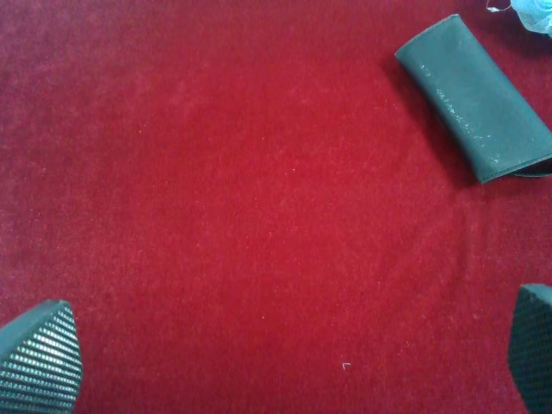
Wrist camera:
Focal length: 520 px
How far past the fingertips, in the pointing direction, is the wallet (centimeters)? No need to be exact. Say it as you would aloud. thirty-four centimetres
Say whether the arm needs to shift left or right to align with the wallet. right
